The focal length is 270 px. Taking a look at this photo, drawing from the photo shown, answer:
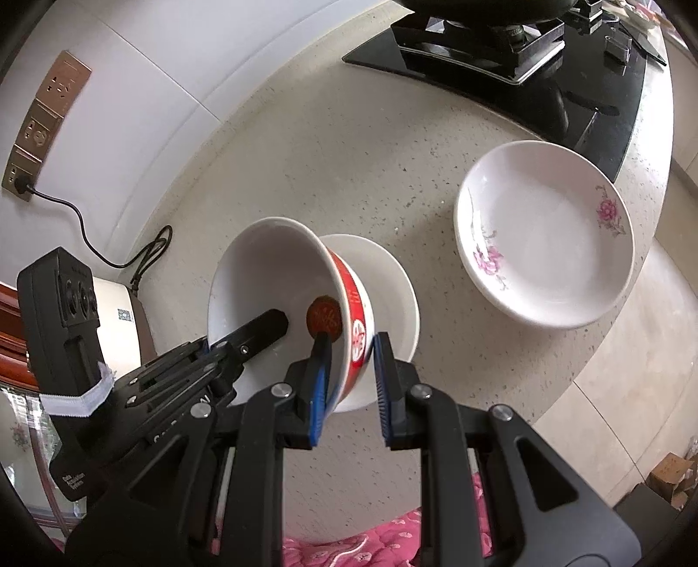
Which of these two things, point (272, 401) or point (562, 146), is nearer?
point (272, 401)

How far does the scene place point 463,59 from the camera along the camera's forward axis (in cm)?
22.8

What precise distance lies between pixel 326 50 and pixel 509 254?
1.541ft

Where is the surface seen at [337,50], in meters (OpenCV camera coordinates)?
(-0.027, -0.418, 0.365)

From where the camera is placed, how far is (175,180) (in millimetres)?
382

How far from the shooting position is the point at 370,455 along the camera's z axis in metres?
0.183

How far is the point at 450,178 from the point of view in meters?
0.220

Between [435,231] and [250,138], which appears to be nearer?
[435,231]

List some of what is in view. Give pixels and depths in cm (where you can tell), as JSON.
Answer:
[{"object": "white bowl", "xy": [388, 279]}, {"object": "red-banded bowl", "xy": [284, 301], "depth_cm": 14.8}]

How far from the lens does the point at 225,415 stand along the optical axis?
0.213 feet

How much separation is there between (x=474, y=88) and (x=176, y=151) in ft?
1.513

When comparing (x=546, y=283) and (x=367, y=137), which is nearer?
(x=546, y=283)

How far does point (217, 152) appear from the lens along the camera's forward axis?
1.291 ft

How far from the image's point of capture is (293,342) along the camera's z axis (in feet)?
0.496

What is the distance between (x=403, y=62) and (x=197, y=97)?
0.327 meters

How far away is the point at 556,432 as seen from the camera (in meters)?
0.130

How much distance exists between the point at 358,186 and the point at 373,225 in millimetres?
49

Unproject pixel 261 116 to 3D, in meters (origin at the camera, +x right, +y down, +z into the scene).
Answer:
(-0.151, -0.270, 0.376)
